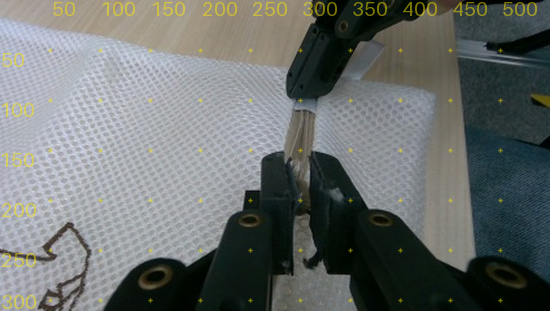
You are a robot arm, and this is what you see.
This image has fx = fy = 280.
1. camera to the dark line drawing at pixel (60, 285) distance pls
Roughly 12.7 centimetres.
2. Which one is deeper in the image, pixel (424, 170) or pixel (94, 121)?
Pixel (94, 121).
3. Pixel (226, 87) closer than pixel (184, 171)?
No.
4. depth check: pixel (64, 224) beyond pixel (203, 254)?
Yes.
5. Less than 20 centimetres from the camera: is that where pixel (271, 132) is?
Yes.
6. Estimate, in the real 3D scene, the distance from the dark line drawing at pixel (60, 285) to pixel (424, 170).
Roughly 18.3 centimetres.
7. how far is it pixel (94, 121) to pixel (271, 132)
Roughly 10.6 centimetres.
